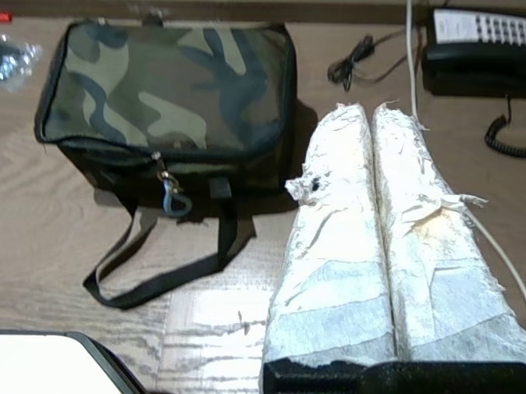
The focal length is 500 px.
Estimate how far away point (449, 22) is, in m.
0.88
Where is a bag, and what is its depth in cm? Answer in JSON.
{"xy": [165, 114], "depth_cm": 64.3}
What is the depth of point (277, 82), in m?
0.66
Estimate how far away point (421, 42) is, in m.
0.93
